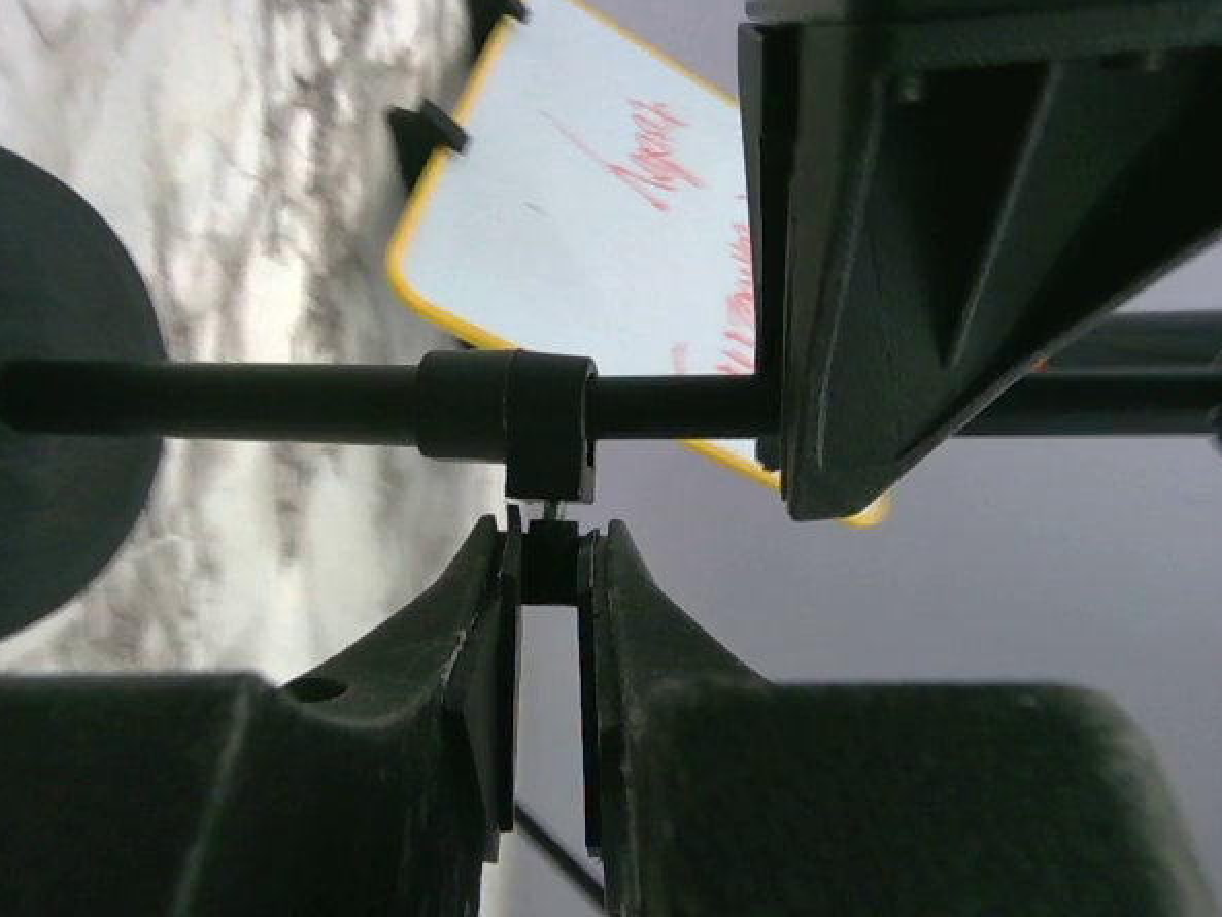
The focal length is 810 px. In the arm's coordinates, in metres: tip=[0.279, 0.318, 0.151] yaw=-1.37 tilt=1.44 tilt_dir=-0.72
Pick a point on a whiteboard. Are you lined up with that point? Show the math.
Whiteboard: at (586, 215)
Where the gripper would land if lowered vertically: (3, 509)
Error right in the image ≈ 0.304 m
Error up in the image ≈ 0.068 m
Image right, in the arm's axes = (cos(yaw), sin(yaw)) = (cos(-1.37), sin(-1.37)) = (0.199, -0.980)
Image up, in the arm's axes = (-sin(yaw), cos(yaw)) = (0.980, 0.199)
Move = error right × image right + error up × image up = 0.304 × (0.199, -0.980) + 0.068 × (0.980, 0.199) = (0.127, -0.284) m
Target = tip + move = (0.279, 0.318) + (0.127, -0.284) = (0.406, 0.034) m
Distance to move = √(0.127² + (-0.284)²) = 0.311 m
Lined up (within 0.02 m)? 0.311 ≥ 0.02, so no
